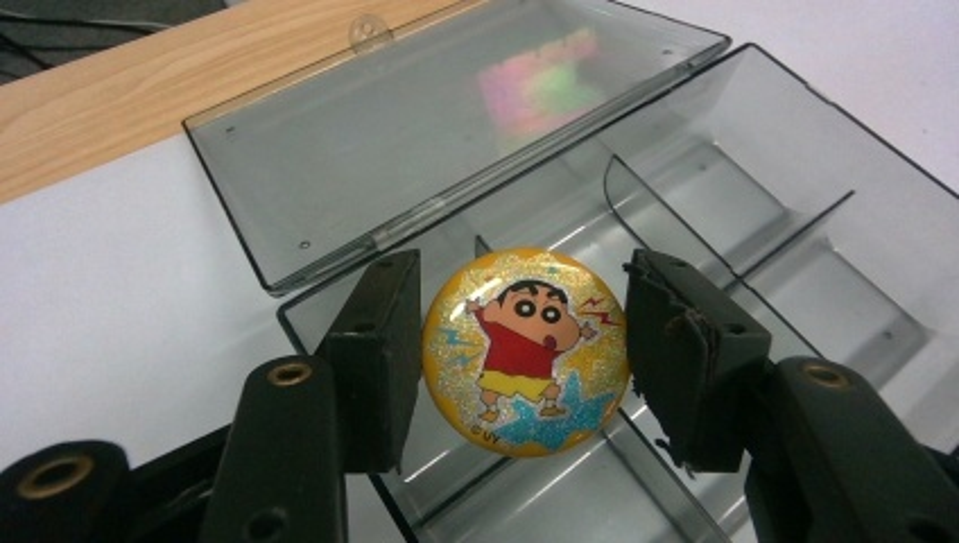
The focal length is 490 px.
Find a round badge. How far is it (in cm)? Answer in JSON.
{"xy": [523, 331], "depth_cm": 8.9}
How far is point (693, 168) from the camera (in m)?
0.201
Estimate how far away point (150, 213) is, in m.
0.192
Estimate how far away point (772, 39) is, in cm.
24.1
